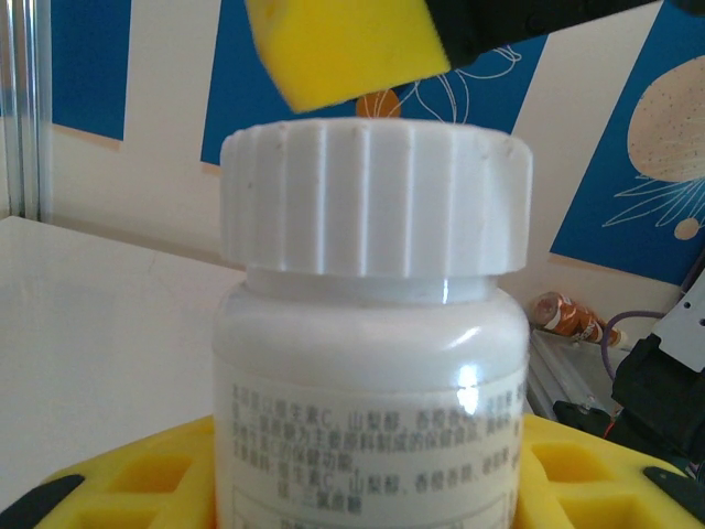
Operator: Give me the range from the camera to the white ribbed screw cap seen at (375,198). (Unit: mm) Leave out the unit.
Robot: 44
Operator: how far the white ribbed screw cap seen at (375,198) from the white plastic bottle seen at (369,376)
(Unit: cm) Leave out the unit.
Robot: 1.9
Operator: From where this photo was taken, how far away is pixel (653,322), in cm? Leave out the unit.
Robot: 70.4
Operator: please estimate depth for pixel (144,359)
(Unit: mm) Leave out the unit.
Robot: 409
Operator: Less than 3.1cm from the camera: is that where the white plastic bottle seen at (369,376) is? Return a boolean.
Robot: False
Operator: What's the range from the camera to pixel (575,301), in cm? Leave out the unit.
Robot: 69.6
